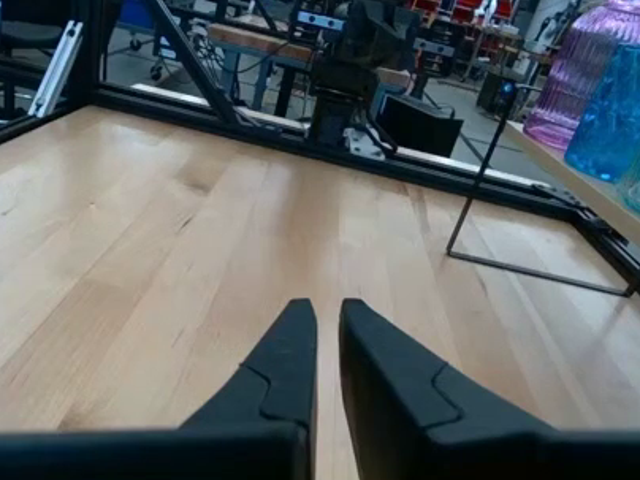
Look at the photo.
the spot at (81, 105) distance from lens: 70.8cm
point-to-point distance the spot at (352, 95)–the spot at (81, 105): 38.7cm
the spot at (40, 308) depth from viewpoint: 31.7cm
farther from camera (the spot at (206, 335) vs the spot at (182, 160)): the spot at (182, 160)
